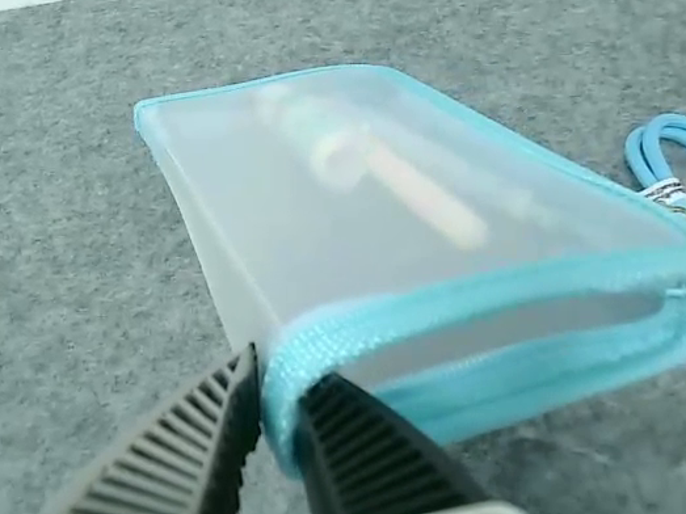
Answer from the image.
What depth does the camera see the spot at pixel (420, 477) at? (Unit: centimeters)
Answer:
8.8
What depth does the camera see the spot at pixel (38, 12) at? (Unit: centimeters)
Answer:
37.9
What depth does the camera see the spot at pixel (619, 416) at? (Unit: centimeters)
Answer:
19.2
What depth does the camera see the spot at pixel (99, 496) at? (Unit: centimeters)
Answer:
8.2
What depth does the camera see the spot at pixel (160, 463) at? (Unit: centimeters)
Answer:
9.0
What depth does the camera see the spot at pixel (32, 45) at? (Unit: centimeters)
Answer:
35.7
